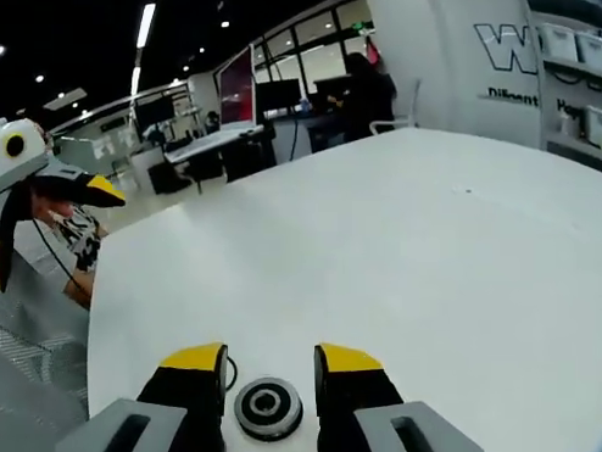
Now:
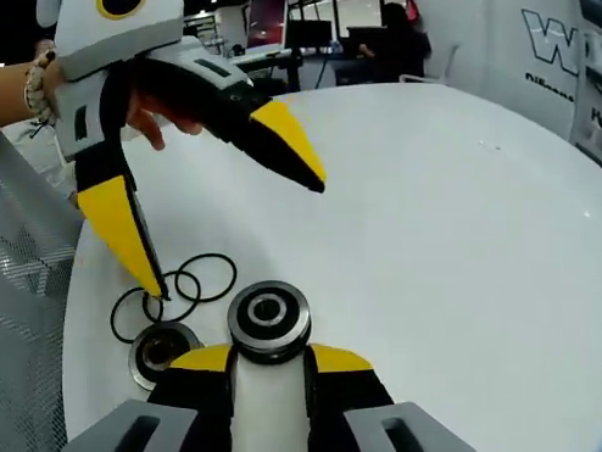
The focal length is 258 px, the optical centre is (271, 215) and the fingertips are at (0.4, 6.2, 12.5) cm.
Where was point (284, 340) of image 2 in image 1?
[280, 424]
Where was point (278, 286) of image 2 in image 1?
[273, 382]
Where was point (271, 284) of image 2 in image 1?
[267, 380]
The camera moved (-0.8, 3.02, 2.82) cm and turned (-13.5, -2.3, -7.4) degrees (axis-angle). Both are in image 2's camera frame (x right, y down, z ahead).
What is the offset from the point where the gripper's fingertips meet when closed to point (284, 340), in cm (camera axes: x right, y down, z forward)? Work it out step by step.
Same point in image 1: (280, 424)
Lens distortion: too large to triangulate
Estimated depth: about 10.9 cm
Right of the camera: about 0.6 cm
Down from the camera: about 5.8 cm
From the fingertips = (right, down, depth) - fingertips = (0.6, 5.8, 10.9) - (0.4, 6.2, 12.5) = (0.2, -0.4, -1.6) cm
Would closing now pinch that exact spot? yes
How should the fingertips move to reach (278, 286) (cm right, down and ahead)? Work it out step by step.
Same point in image 1: (273, 382)
Lens distortion: too large to triangulate
Estimated depth: about 13.2 cm
Right of the camera = (x - centre x) * depth / focal length = (278 - 271) * 13.2 / 258 = 0.4 cm
Down from the camera = (y - centre y) * depth / focal length = (286 - 215) * 13.2 / 258 = 3.6 cm
From the fingertips = (right, down, depth) - fingertips = (0.4, 3.6, 13.2) - (0.4, 6.2, 12.5) = (0.0, -2.6, 0.7) cm
Would closing now pinch that exact spot? no
